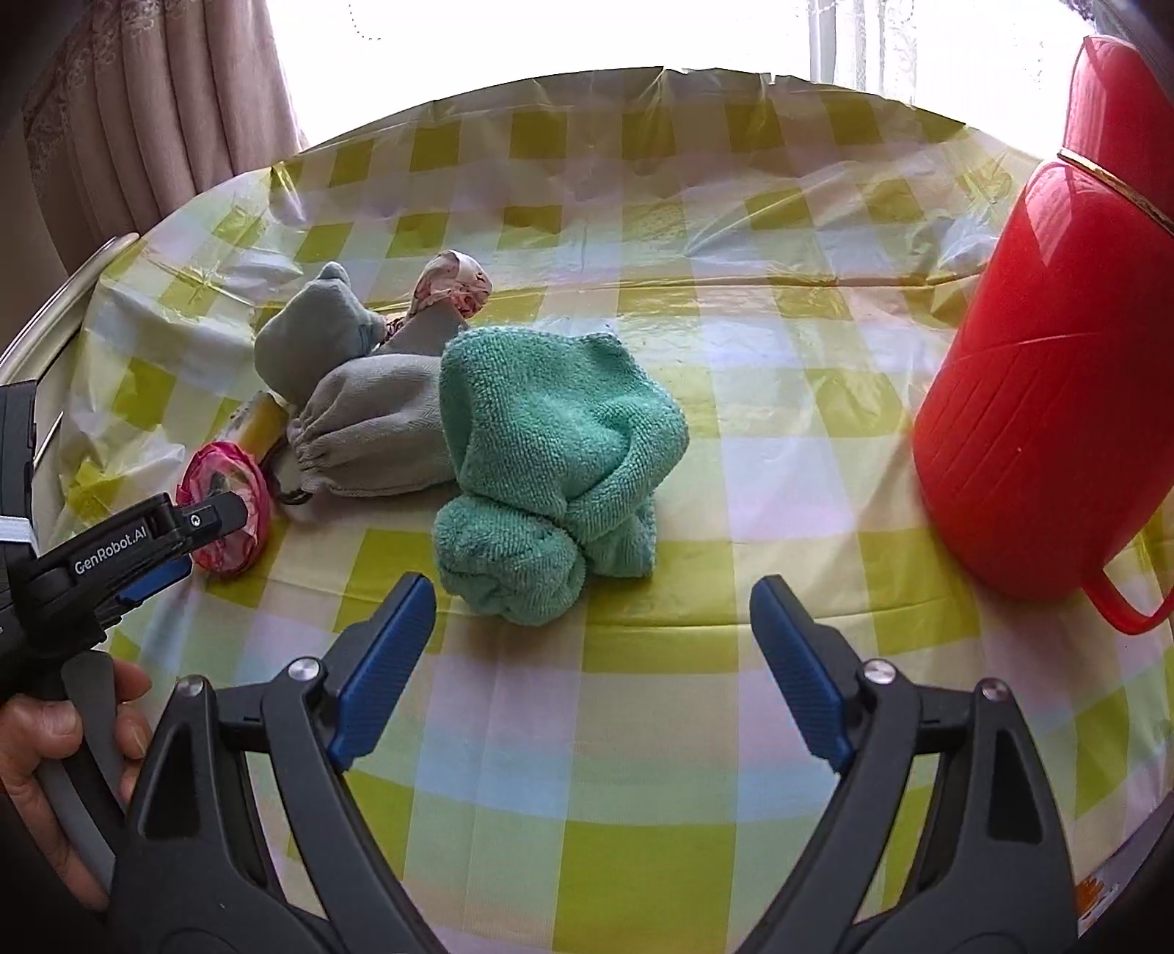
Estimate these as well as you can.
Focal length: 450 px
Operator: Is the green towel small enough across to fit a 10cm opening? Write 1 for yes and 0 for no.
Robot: 1
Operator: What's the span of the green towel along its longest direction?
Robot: ~10.1cm
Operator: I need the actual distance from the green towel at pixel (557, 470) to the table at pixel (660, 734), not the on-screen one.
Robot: ~9.6cm
